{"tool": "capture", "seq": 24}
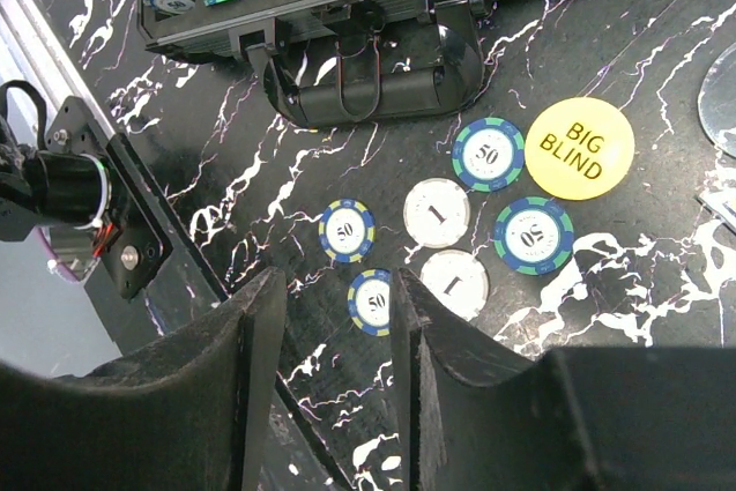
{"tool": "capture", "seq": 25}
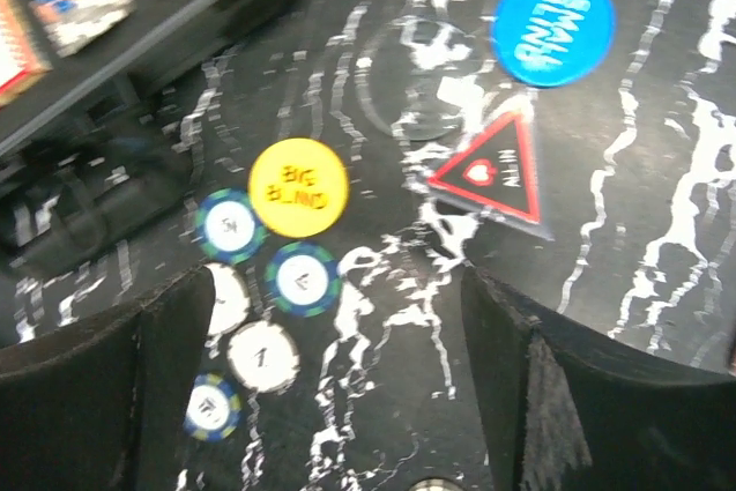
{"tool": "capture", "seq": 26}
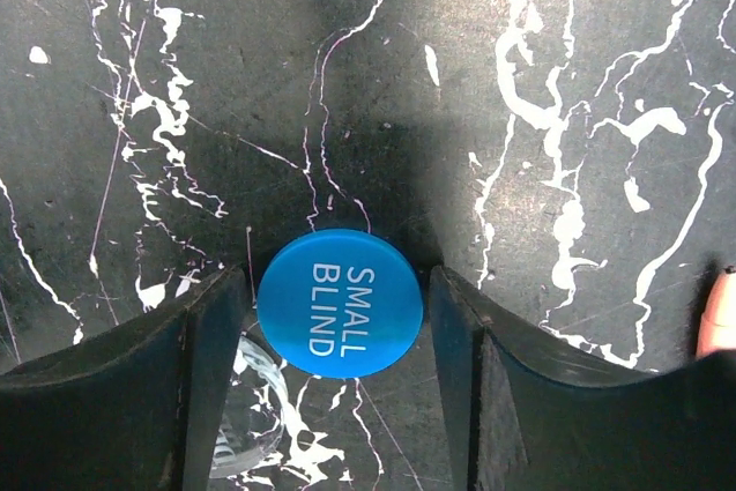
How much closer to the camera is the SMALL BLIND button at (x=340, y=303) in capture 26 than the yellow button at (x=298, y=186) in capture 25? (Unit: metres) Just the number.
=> 0.114
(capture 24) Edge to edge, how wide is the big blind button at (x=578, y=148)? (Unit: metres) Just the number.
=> 0.050
